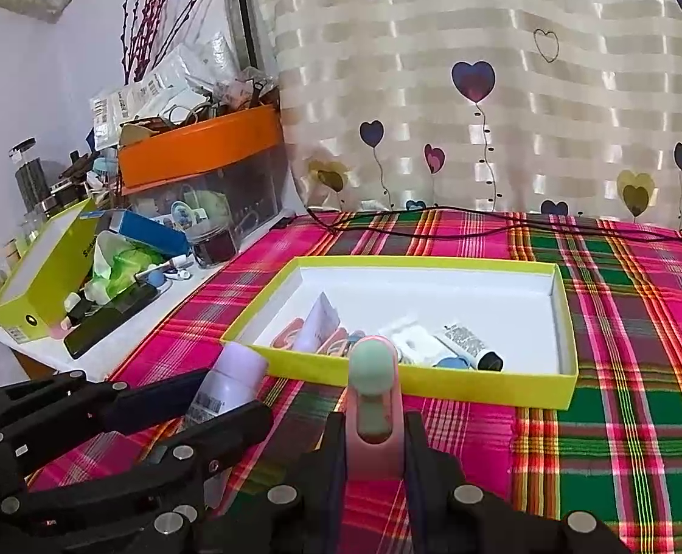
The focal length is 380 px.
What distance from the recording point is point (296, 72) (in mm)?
517

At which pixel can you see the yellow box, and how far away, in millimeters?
[501,387], 223 millimeters

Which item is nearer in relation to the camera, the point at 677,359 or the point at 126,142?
the point at 677,359

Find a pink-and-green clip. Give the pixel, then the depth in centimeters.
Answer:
(373, 402), 11.3 centimeters

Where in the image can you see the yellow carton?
(41,287)

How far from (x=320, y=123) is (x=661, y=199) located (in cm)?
56.3

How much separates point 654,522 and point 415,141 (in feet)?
1.929

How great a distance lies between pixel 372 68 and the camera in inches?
20.85

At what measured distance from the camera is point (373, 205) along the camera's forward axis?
649 mm

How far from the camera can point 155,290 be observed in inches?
19.74

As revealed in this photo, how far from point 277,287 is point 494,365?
23.7cm

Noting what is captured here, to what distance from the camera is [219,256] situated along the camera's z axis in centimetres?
56.2

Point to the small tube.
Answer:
[467, 345]

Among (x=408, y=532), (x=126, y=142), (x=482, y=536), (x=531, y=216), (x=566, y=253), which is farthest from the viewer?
(x=126, y=142)

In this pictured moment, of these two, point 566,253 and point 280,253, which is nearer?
point 566,253

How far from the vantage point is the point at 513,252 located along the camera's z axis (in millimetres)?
424

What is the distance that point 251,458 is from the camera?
235 millimetres

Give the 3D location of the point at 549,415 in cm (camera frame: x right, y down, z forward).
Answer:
(14.1, 9.2, 21.3)

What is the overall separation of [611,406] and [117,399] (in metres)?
0.296

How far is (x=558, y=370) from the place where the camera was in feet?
0.803

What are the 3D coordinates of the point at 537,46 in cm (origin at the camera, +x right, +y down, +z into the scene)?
(26.0, -33.5, 39.7)
